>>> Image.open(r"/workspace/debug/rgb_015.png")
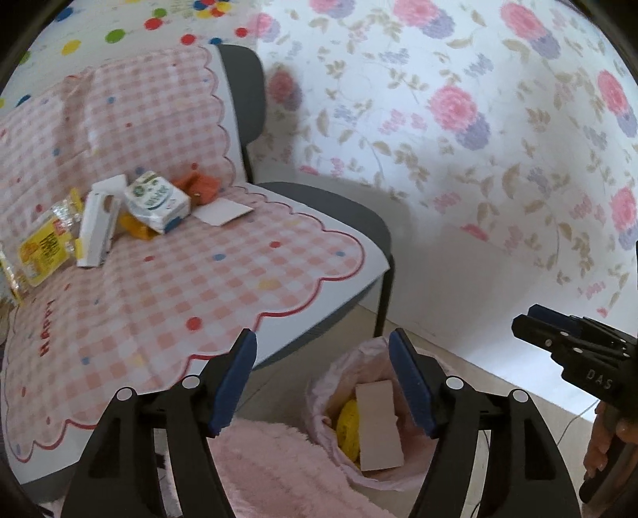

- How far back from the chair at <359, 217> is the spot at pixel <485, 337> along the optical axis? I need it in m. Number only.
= 0.240
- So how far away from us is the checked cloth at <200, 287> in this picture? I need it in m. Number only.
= 0.239
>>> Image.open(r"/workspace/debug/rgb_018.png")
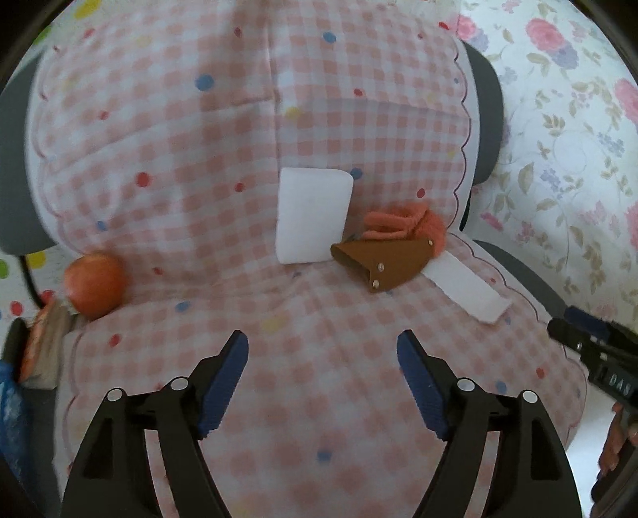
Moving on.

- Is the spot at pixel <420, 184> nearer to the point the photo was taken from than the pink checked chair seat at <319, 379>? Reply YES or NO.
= NO.
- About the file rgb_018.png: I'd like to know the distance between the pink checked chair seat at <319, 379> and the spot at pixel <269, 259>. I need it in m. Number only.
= 0.162
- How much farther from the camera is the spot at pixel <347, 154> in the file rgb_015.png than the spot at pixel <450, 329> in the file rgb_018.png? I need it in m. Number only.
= 0.386
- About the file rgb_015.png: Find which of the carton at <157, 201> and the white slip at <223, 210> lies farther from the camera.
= white slip
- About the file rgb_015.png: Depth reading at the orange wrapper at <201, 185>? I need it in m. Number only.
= 0.415
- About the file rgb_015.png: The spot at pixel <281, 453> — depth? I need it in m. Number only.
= 0.158
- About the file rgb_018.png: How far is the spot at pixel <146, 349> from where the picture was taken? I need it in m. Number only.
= 0.169
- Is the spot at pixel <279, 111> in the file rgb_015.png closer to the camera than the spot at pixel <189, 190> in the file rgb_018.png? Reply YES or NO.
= NO.
